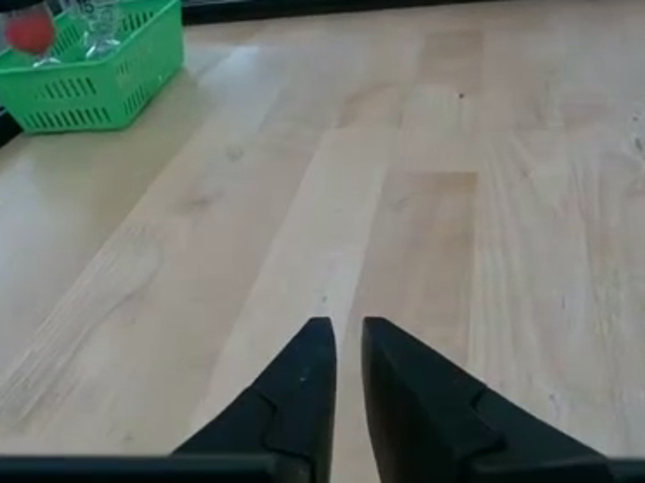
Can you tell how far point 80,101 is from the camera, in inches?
About 15.1in.

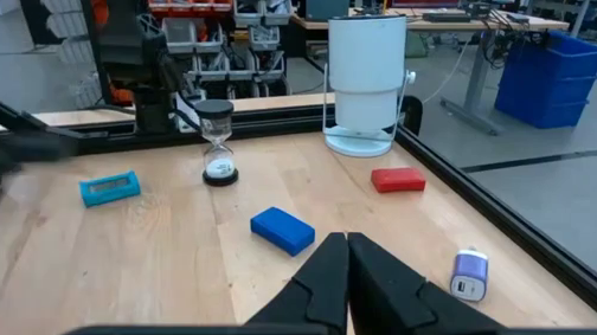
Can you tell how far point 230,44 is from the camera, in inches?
About 85.8in.

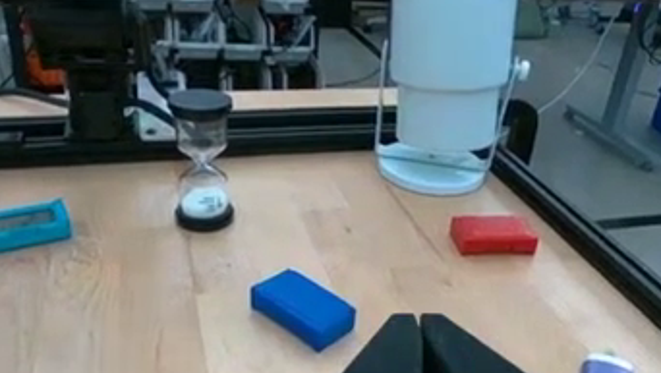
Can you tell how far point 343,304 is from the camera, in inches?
About 15.4in.

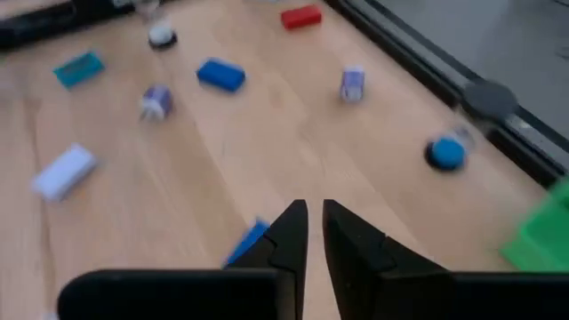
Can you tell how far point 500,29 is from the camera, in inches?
About 54.5in.

